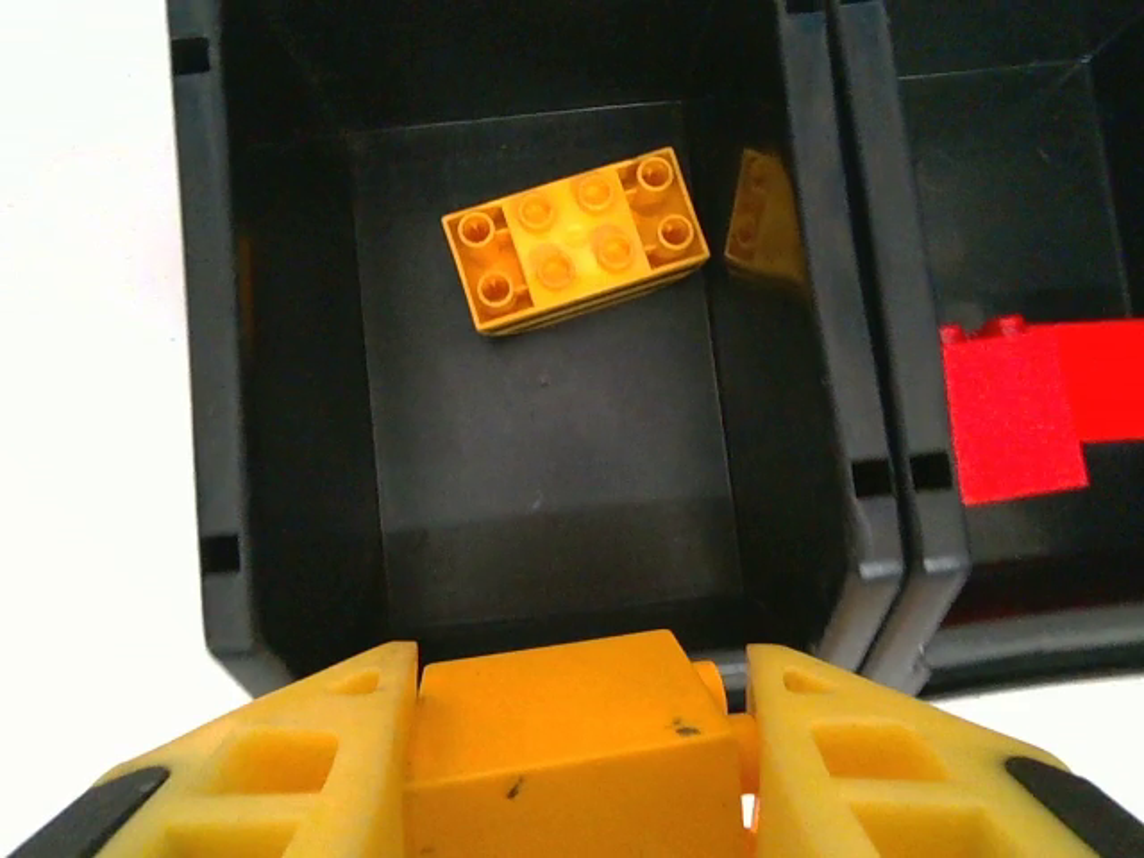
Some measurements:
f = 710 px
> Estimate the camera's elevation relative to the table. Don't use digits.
twenty centimetres
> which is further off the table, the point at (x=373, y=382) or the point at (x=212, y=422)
the point at (x=212, y=422)
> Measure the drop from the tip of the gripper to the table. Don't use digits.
ten centimetres
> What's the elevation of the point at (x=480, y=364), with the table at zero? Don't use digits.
zero centimetres
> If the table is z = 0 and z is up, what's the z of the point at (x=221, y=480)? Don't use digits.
eight centimetres
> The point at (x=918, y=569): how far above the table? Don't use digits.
eight centimetres
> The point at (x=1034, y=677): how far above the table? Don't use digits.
three centimetres
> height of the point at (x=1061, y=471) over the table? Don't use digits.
three centimetres
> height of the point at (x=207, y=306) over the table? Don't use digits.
eight centimetres
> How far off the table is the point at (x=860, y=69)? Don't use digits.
eight centimetres
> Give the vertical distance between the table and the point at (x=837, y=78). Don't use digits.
eight centimetres
